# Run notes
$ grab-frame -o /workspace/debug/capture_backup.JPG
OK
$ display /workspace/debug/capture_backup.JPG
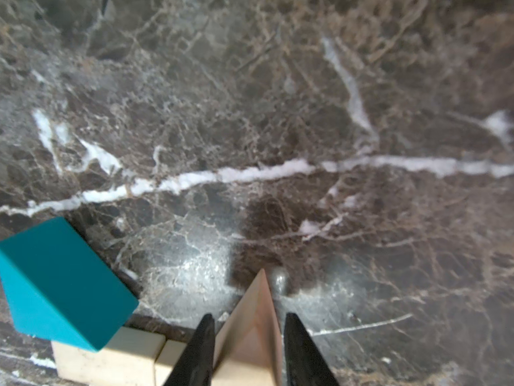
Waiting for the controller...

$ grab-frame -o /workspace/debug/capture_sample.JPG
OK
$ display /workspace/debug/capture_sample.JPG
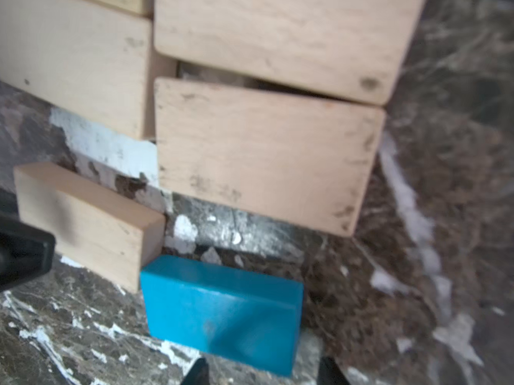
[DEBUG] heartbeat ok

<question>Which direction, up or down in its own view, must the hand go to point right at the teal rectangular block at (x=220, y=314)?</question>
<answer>up</answer>
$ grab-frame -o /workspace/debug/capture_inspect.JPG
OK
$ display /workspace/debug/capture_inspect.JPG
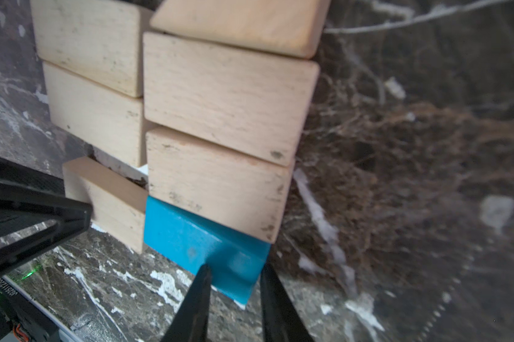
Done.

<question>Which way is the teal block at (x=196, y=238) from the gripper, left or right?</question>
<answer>left</answer>
